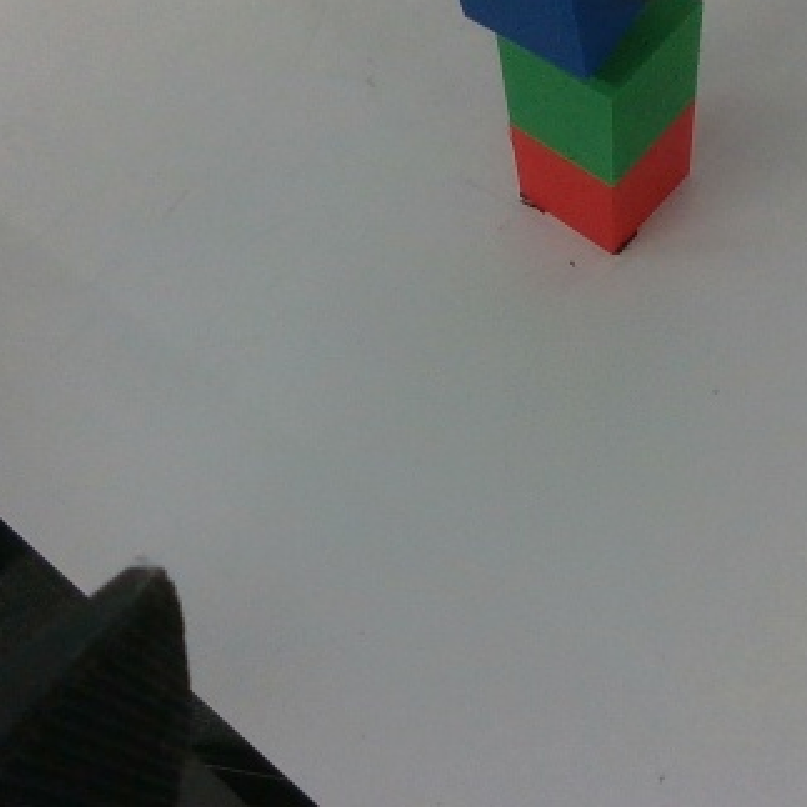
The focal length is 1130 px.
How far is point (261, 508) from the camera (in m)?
0.43
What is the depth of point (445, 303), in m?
0.46
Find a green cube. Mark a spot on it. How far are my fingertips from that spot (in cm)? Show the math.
Where the fingertips would meet: at (527, 656), depth ≈ 11.9 cm
Green cube: at (600, 116), depth ≈ 38.1 cm
Forward = object depth - fingertip depth = 38.1 - 11.9 = 26.2 cm
Right of the fingertips ≈ 3.9 cm
Down from the fingertips ≈ -11.2 cm
Total distance = sqrt(forward^2 + right^2 + down^2) = sqrt(26.2^2 + 3.9^2 + (-11.2)^2) = 28.8 cm
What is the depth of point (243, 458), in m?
0.45
